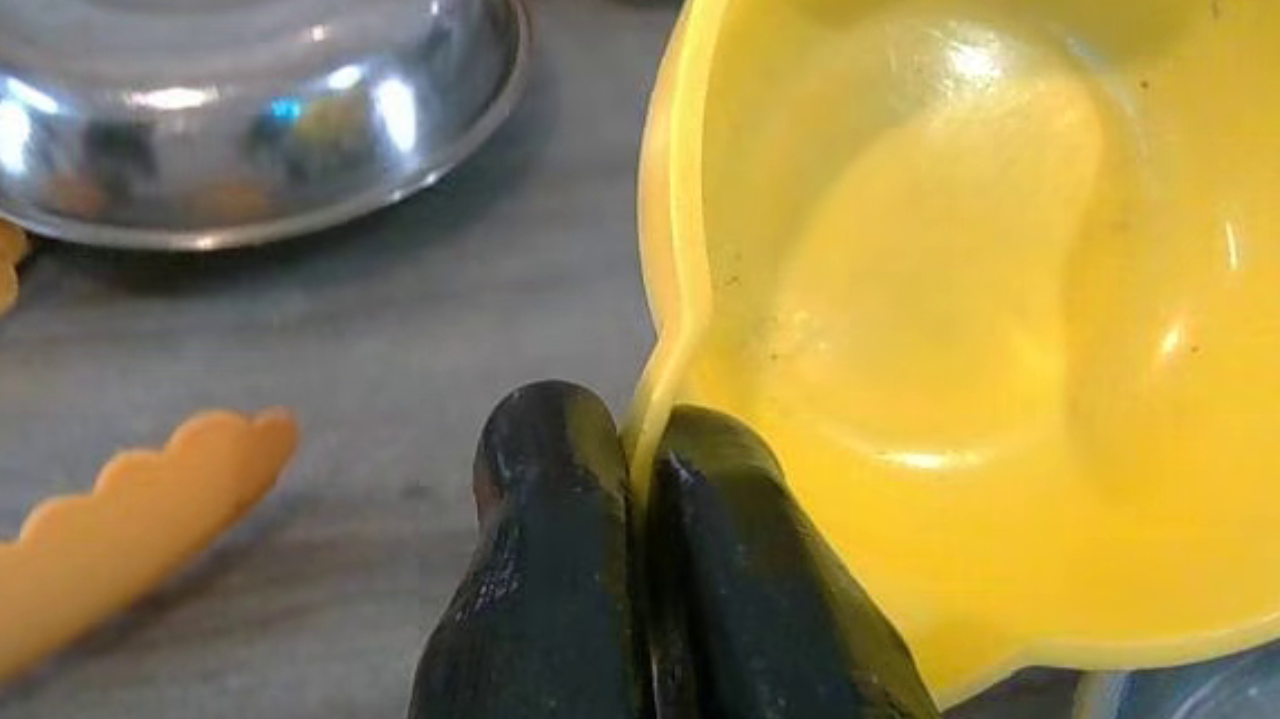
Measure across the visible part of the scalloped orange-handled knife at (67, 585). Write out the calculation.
Actual size ~ 2.3 cm
Endpoints: (27, 523), (94, 626)
Size in pixels = sqrt((94 - 27)**2 + (626 - 523)**2) = 123 px
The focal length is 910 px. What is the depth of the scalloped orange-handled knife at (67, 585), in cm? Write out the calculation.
Depth = focal length * actual size / size in pixels = 910 * 2.3 / 123 = 17.0 cm
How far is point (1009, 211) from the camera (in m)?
0.150
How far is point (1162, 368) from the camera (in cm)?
14.6
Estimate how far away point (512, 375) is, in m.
0.225
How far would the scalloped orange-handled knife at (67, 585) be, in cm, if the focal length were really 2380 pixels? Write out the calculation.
Depth = focal length * actual size / size in pixels = 2380 * 2.3 / 123 = 44.5 cm
